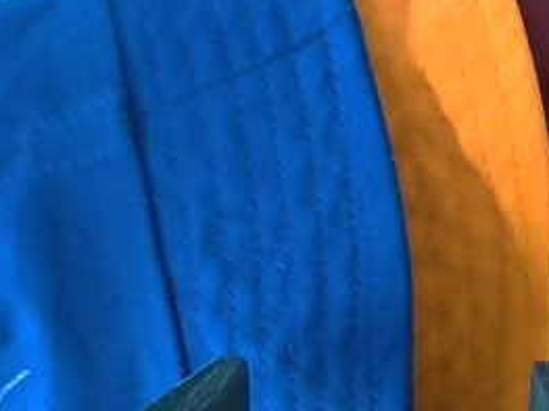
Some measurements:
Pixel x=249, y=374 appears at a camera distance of 17 centimeters.
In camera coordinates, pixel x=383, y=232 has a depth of 15 centimeters.
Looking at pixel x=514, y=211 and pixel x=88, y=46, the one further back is pixel x=88, y=46.
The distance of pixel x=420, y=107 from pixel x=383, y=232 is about 3 centimeters.
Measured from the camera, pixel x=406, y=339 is 15 centimeters away.
